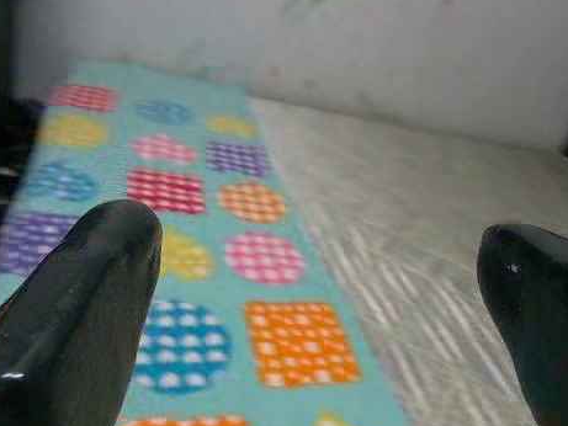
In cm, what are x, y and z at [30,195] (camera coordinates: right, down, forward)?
(-35.0, -2.5, 69.6)

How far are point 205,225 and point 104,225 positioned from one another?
2.184 feet

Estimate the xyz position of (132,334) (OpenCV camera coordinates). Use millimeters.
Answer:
(-26, 21, 87)

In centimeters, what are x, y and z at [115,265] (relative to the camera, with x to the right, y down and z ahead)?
(-2.5, 0.8, 7.5)

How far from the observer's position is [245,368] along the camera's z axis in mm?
541

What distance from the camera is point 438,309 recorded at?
0.736 meters

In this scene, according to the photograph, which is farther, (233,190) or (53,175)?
(233,190)

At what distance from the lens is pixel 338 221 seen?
0.875m

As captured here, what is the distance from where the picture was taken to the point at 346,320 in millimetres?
654

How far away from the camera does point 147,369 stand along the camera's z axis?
505mm

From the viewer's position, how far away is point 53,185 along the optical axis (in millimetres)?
728

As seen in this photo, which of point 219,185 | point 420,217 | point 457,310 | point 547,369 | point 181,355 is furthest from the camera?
point 420,217

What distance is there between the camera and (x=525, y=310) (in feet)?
0.280

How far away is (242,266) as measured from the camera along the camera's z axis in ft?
2.264

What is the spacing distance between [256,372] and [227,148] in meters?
0.544

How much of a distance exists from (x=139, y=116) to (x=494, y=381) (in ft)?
2.528

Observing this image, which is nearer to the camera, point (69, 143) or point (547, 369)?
point (547, 369)

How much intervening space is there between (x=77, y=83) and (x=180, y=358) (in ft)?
2.417

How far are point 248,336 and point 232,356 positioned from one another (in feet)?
0.121

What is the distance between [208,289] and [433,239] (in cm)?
47.3

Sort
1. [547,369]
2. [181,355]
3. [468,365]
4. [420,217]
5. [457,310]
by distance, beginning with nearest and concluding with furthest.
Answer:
[547,369] < [181,355] < [468,365] < [457,310] < [420,217]

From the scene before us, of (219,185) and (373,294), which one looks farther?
(219,185)

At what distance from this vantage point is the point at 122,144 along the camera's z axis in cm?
87.8
